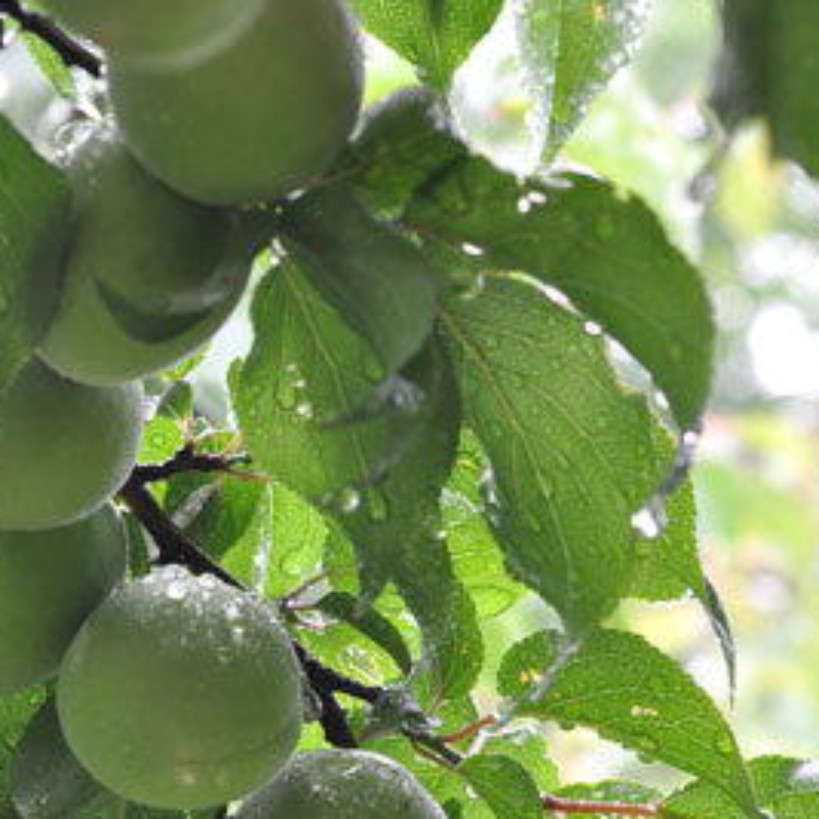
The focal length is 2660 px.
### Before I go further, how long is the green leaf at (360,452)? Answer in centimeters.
6.3 cm

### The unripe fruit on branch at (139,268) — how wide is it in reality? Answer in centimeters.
3.2 cm

